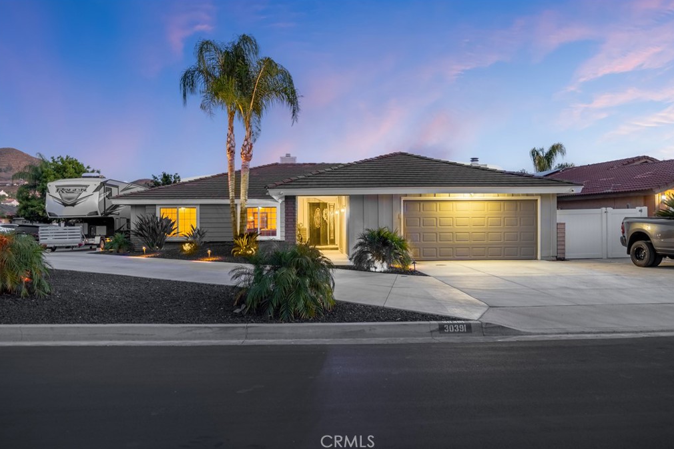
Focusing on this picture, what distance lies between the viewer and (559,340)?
695cm

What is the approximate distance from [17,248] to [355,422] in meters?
7.68

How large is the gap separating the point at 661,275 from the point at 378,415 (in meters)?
12.5

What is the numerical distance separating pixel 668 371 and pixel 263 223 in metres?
17.9

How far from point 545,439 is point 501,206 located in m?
14.2

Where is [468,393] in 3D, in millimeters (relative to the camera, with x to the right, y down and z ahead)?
(1374, 1766, 4746)

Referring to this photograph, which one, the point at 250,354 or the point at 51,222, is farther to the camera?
the point at 51,222

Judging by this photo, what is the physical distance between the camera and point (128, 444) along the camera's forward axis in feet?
12.1

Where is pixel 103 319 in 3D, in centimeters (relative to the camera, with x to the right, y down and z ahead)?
(-388, 158, 757)

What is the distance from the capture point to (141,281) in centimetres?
1090

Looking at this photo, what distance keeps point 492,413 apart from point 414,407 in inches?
28.2

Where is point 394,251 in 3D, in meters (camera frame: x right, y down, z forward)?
(1.75, 0.81, 13.80)

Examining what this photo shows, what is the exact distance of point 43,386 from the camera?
495 cm

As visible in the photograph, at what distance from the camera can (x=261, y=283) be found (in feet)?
25.5

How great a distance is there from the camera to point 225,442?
3720 mm

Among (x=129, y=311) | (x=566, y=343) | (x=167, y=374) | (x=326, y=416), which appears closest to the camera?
(x=326, y=416)

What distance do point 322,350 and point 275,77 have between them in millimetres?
12392

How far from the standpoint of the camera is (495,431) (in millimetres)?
3926

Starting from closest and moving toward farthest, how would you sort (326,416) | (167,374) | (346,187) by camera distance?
(326,416) < (167,374) < (346,187)

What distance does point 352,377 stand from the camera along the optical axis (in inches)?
205

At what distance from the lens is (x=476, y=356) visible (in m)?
6.13

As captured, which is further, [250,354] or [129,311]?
[129,311]

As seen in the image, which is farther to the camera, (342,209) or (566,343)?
(342,209)
